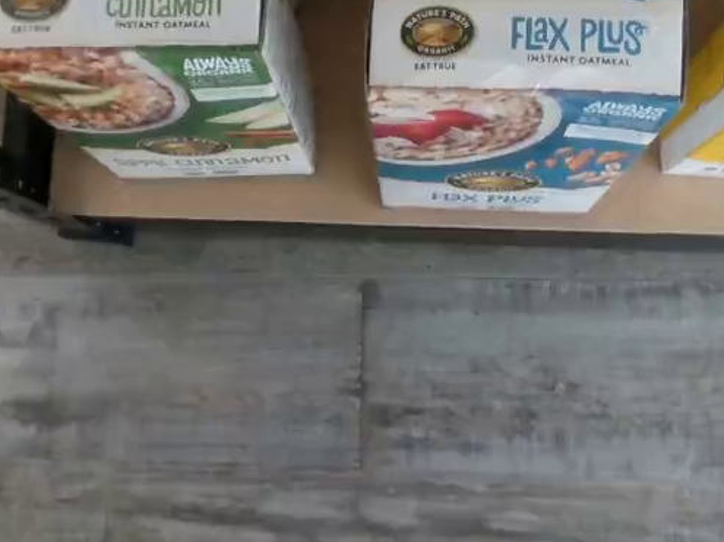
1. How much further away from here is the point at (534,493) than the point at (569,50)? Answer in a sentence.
Taking the point at (569,50) as the reference, the point at (534,493) is farther away by 0.26m.
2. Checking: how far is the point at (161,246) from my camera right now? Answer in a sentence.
The photo places the point at (161,246) at a depth of 0.64m.
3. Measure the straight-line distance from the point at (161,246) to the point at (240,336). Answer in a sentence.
distance from the point at (161,246) to the point at (240,336) is roughly 0.09m
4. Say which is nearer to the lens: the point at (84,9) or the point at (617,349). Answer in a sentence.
Looking at the point at (84,9) and the point at (617,349), the camera sits closer to the point at (84,9).
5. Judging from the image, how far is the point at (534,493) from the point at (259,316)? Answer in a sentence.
A straight line from the point at (534,493) to the point at (259,316) would be 0.22m long.
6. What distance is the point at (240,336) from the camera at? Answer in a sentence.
Measured from the camera, the point at (240,336) is 0.63m away.
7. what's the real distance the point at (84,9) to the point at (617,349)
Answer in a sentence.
The point at (84,9) and the point at (617,349) sit about 0.41m from each other.
